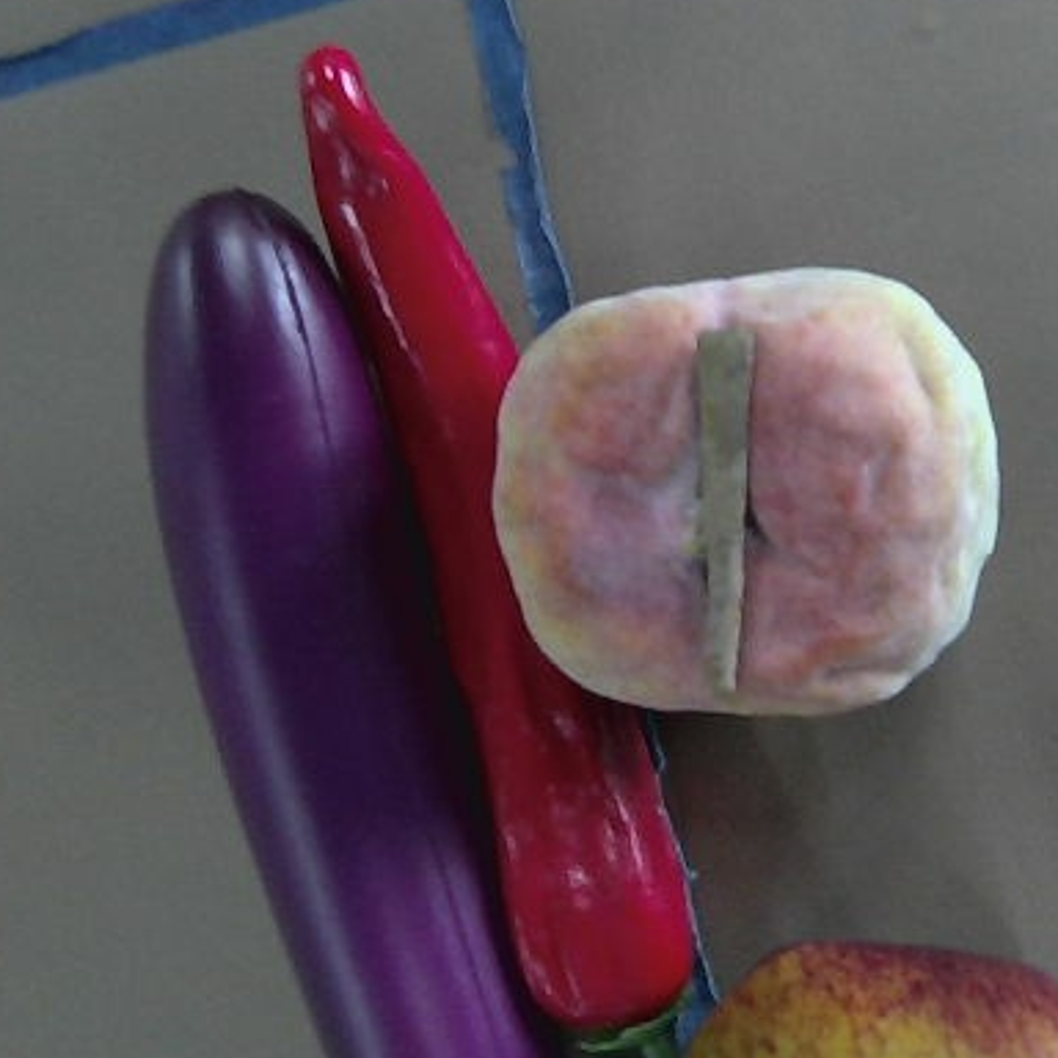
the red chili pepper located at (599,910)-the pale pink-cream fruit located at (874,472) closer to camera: pale pink-cream fruit
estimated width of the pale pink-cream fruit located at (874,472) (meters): 0.074
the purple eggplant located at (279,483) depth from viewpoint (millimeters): 208
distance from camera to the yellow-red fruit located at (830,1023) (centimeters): 18.8
